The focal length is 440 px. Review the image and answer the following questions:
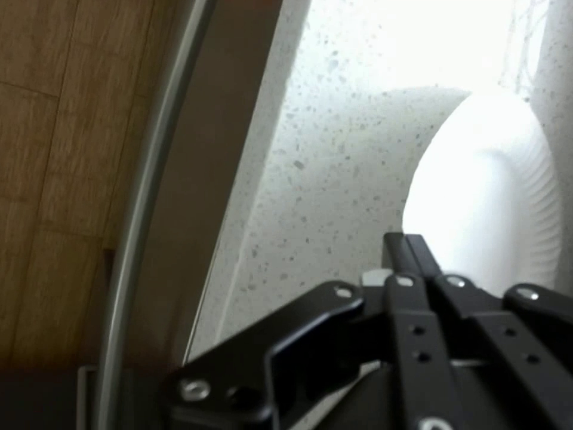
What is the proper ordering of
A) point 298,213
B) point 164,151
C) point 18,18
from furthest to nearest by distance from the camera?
point 18,18
point 164,151
point 298,213

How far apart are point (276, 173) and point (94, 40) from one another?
2.792 feet

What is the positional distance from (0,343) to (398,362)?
3.643ft

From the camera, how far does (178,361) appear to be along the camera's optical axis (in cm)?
23.0

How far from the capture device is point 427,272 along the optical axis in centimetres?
13.3

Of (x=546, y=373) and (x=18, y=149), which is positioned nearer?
(x=546, y=373)

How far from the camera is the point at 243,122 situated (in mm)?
213

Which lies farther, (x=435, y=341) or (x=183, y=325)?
(x=183, y=325)

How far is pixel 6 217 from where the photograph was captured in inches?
36.27

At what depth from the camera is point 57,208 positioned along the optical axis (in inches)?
37.36

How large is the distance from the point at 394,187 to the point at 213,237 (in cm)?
9.7

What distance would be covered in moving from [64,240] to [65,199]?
0.288 ft

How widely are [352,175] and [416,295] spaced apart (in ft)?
0.36

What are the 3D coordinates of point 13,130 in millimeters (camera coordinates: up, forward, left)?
(162, 891, 521)

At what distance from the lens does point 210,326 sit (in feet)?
0.70

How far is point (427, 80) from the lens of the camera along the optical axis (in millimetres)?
219

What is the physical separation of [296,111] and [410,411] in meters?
0.15

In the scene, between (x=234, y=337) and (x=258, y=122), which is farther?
(x=258, y=122)

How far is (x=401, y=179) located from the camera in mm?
230

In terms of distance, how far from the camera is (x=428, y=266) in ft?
0.45

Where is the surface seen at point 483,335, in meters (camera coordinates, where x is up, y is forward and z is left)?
(-0.026, 0.092, -0.043)

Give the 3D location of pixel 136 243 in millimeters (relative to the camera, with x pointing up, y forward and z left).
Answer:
(-17, 260, 85)

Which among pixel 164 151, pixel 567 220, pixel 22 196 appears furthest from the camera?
pixel 22 196
